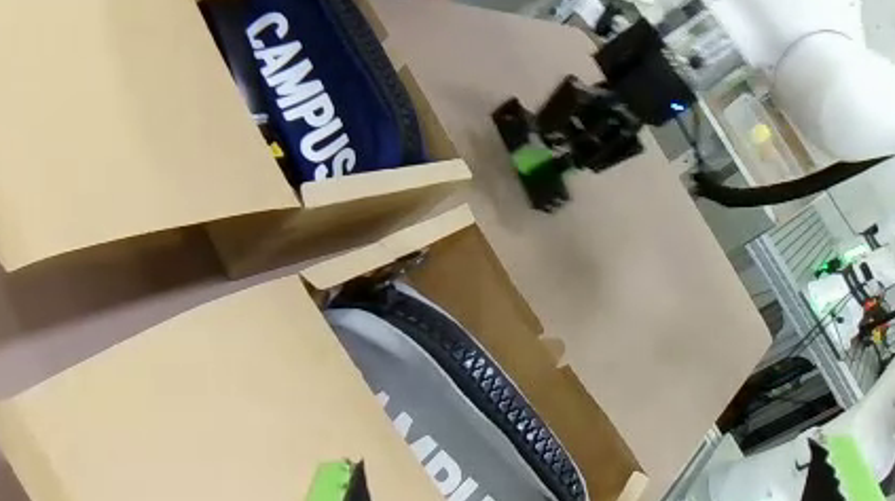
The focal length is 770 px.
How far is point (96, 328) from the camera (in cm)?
36.9
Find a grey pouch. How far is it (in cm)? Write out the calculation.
Position in the image: (506, 476)
Edges: (419, 458), (517, 388)
Span in the image = sqrt((517 - 419)**2 + (458 - 388)**2) = 120 px
Physical span ~ 6.4 cm
Distance from the camera = focal length * physical span / span in the image = 770 * 6.4 / 120 = 41.1 cm
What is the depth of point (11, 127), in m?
0.28
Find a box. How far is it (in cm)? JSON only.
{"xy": [98, 121], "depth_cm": 32.4}
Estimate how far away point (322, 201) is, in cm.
41.9
